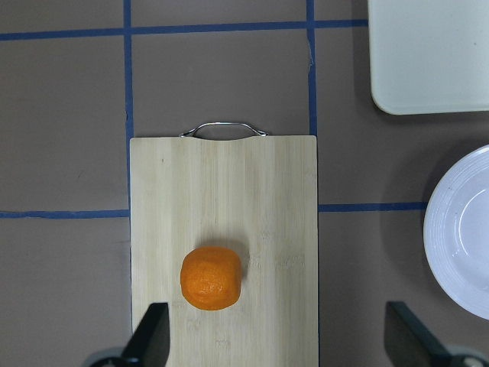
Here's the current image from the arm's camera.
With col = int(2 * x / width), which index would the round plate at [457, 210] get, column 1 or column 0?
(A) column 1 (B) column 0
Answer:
(A) column 1
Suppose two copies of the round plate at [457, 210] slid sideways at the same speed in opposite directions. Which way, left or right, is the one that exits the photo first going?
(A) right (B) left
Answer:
(A) right
